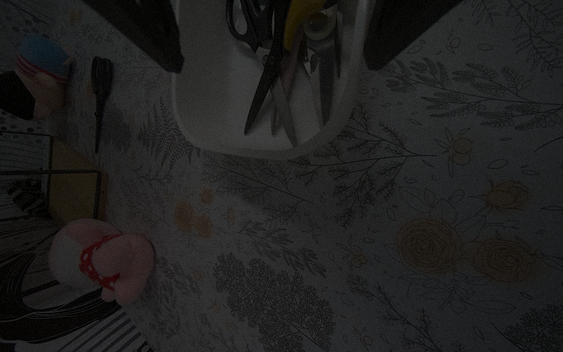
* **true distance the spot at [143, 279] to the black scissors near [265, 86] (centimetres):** 31
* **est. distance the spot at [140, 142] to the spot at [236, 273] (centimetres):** 26
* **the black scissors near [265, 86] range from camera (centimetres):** 19
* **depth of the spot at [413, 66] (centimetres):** 15
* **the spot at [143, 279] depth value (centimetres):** 29
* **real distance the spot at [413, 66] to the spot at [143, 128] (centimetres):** 37
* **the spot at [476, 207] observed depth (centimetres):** 13
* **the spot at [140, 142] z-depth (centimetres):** 33
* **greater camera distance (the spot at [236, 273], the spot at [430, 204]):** spot at [236, 273]
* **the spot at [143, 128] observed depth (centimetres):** 33
